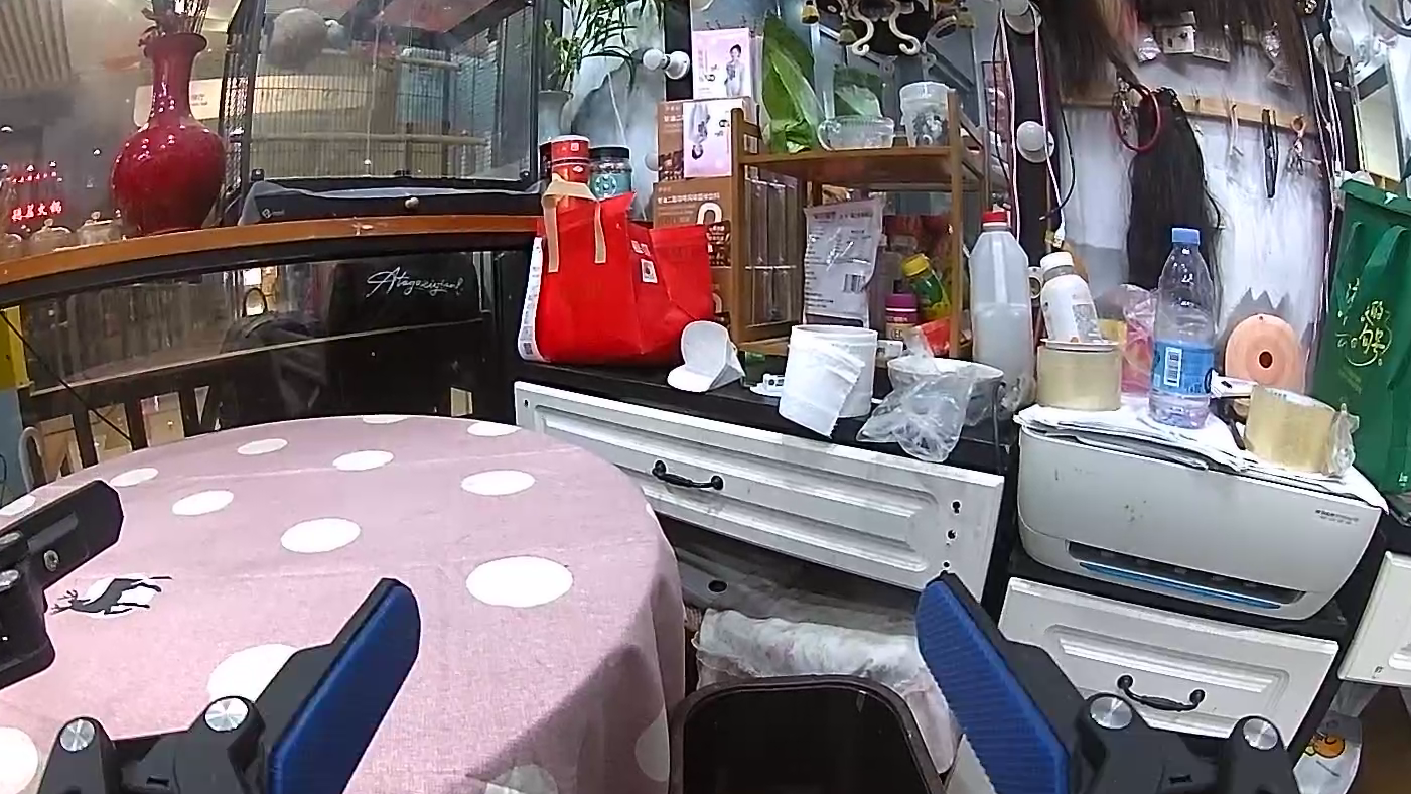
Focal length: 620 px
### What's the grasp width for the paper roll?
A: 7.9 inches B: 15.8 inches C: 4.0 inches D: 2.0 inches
C

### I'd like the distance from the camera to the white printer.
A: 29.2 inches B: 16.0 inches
B

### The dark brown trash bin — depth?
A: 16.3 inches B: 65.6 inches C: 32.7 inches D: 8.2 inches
A

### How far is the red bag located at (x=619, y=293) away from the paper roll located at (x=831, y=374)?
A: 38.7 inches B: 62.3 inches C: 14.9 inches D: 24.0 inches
C

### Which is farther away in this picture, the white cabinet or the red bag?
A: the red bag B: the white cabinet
A

